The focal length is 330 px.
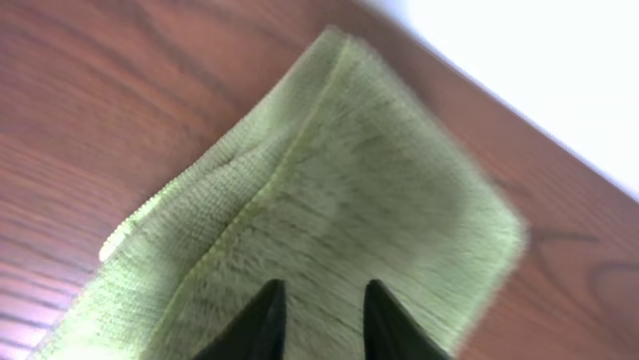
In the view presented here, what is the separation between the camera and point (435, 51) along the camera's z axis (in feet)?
0.938

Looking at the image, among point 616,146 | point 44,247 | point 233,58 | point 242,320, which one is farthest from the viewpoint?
point 616,146

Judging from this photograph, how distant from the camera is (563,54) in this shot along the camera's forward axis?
263mm

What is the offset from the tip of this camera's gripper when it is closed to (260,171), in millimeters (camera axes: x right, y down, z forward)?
(-42, -40, 130)

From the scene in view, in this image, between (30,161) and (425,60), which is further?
(425,60)

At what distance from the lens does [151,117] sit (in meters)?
0.207

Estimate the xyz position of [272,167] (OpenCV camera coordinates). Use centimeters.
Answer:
(-3.5, -0.9, 22.8)

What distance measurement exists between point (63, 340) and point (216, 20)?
0.720 ft

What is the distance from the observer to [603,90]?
0.913ft

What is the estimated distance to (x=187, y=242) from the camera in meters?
0.208

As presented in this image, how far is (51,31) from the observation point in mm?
192

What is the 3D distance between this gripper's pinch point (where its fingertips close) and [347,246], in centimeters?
15.1

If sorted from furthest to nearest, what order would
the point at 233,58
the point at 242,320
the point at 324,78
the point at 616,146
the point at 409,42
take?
1. the point at 616,146
2. the point at 409,42
3. the point at 324,78
4. the point at 233,58
5. the point at 242,320

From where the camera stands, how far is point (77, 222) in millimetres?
190

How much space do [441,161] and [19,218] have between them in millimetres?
295

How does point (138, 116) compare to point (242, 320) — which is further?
point (138, 116)

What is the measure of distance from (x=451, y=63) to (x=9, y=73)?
318mm

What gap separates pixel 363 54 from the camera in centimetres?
26.0

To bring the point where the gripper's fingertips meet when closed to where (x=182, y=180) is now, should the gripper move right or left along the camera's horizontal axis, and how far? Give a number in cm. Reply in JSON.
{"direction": "left", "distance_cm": 8.9}

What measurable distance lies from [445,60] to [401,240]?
16.5 centimetres

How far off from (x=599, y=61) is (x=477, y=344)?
25.5 cm

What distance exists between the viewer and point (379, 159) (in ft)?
0.848

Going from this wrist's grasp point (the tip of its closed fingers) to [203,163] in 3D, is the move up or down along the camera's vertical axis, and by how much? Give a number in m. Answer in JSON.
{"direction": "up", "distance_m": 0.045}

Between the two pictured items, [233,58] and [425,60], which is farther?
[425,60]

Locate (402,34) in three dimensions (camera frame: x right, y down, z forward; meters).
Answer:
(0.069, -0.124, 0.275)

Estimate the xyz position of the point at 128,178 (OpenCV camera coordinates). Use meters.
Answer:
(-0.120, -0.001, 0.200)

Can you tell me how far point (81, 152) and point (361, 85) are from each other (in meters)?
0.196
